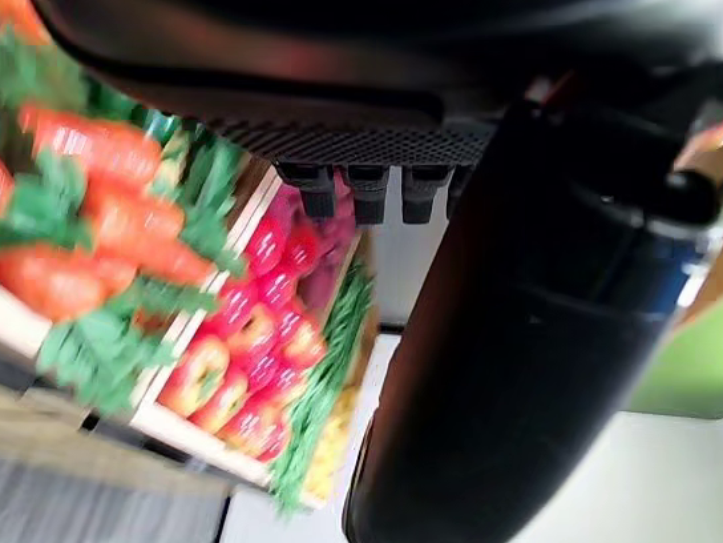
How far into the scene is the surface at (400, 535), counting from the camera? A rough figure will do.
I'd say 3 inches.
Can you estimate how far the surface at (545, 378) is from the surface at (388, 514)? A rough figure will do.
I'd say 2 inches.
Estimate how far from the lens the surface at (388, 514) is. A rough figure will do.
Close to 3 inches.
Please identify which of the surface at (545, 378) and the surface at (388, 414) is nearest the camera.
It looks like the surface at (545, 378) is nearer.
